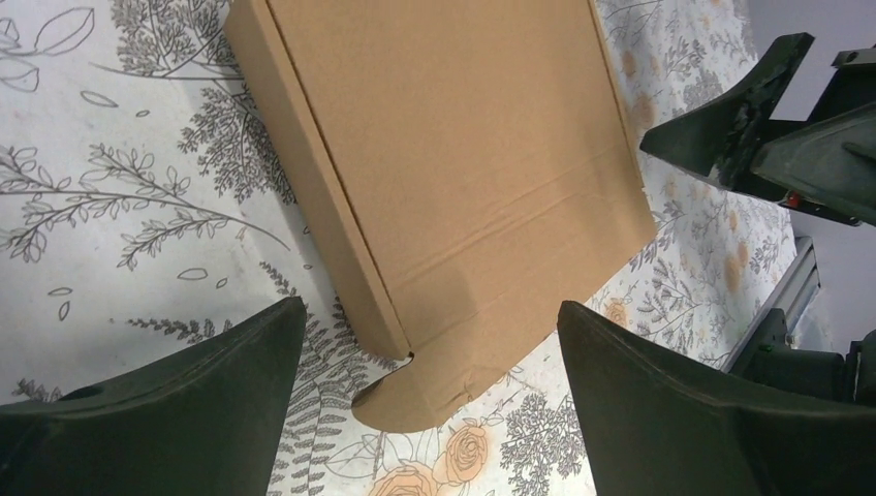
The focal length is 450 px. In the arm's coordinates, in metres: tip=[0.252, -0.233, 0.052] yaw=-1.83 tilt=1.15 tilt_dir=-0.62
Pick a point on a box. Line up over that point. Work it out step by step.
Box: at (442, 109)
Spot straight below the gripper: (411, 309)
Error right in the image ≈ 0.011 m
Error up in the image ≈ 0.079 m
Image right, in the arm's axes = (cos(yaw), sin(yaw)) = (cos(-1.83), sin(-1.83)) = (-0.256, -0.967)
Image up, in the arm's axes = (-sin(yaw), cos(yaw)) = (0.967, -0.256)
Move = error right × image right + error up × image up = 0.011 × (-0.256, -0.967) + 0.079 × (0.967, -0.256) = (0.074, -0.031) m
Target = tip + move = (0.252, -0.233) + (0.074, -0.031) = (0.326, -0.264) m
Length of the move = √(0.074² + (-0.031)²) = 0.080 m
Lined up before the move (within 0.02 m)? 0.080 ≥ 0.02, so no
